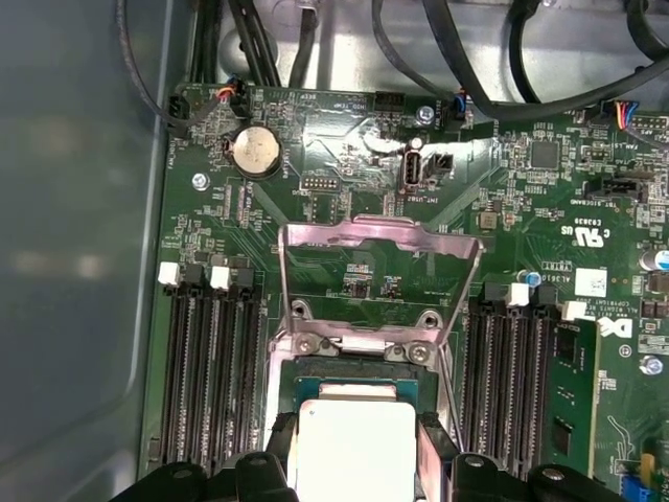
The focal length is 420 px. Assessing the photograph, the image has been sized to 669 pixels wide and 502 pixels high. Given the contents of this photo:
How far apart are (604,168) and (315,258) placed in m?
0.130

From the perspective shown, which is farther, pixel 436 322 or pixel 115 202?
pixel 436 322

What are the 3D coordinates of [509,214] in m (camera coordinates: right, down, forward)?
(0.075, -0.018, 0.176)

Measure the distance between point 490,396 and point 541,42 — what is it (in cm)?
16.3

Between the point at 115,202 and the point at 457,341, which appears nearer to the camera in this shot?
the point at 115,202

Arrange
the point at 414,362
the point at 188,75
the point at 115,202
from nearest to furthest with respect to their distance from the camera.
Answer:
the point at 115,202 → the point at 414,362 → the point at 188,75

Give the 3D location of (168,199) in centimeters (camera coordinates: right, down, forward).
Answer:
(-7.1, -2.5, 17.9)

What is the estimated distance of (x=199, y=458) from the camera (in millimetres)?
172

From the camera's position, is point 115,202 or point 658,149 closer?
point 115,202

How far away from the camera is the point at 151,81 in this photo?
166mm

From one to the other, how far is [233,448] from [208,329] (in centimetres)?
5.1

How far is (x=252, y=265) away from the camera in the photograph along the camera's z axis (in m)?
0.177

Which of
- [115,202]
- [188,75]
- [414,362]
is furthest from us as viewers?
[188,75]

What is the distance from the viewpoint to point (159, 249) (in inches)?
7.02

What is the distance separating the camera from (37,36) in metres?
0.105

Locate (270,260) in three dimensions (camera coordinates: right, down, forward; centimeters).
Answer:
(-2.7, 0.2, 17.7)

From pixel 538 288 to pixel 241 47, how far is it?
0.171 meters

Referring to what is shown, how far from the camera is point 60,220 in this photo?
4.72 inches

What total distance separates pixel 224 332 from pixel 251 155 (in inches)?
2.95

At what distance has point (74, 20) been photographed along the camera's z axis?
0.390 feet

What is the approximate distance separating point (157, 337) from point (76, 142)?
8.5 cm

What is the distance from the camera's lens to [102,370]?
5.86 inches

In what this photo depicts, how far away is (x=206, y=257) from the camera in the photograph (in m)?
0.178
